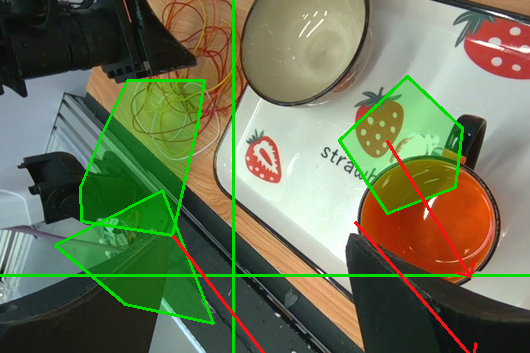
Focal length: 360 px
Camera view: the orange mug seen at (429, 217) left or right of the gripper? right
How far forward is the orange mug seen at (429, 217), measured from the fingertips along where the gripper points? 10.0 centimetres
